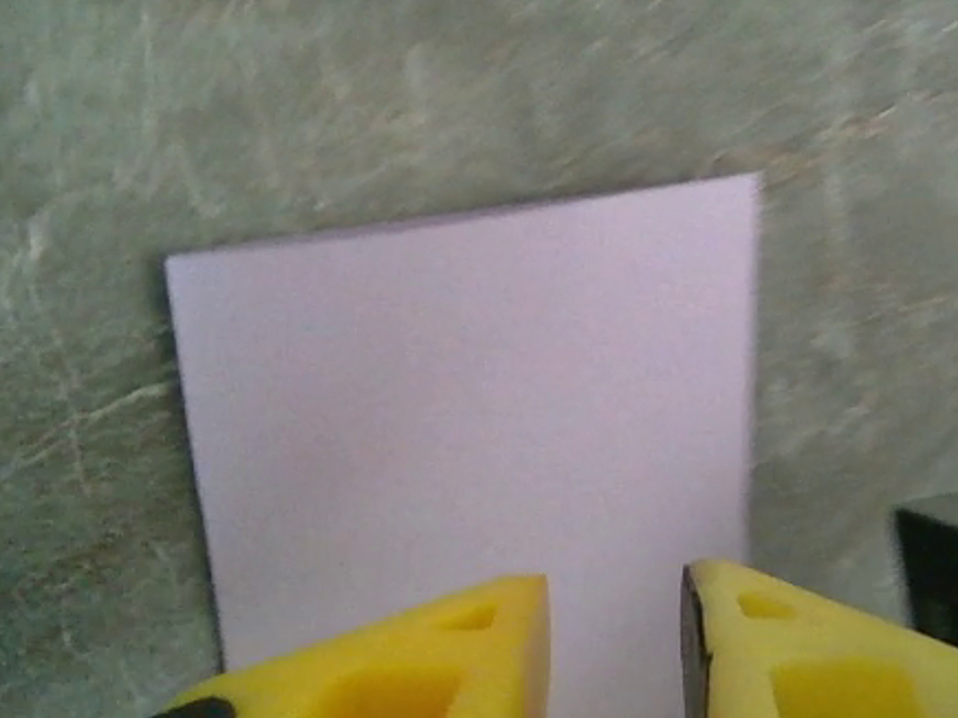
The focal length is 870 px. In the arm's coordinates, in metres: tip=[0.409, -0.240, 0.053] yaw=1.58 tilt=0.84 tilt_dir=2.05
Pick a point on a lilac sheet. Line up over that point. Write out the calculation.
Lilac sheet: pixel (463, 397)
Going straight down, the gripper lands at: (425, 517)
Offset right in the picture ≈ 0.007 m
Offset up in the picture ≈ 0.016 m
Picture right, in the arm's axes = (cos(yaw), sin(yaw)) = (cos(1.58), sin(1.58)) = (-0.009, 1.000)
Picture up, in the arm's axes = (-sin(yaw), cos(yaw)) = (-1.000, -0.009)
Move = offset right · picture right + offset up · picture up = 0.007 · (-0.009, 1.000) + 0.016 · (-1.000, -0.009) = (-0.016, 0.007) m
Target = tip + move = (0.409, -0.240) + (-0.016, 0.007) = (0.393, -0.233) m
Length of the move = √((-0.016)² + 0.007²) = 0.017 m
Already lined up (within 0.02 m)? 0.017 < 0.02, so yes
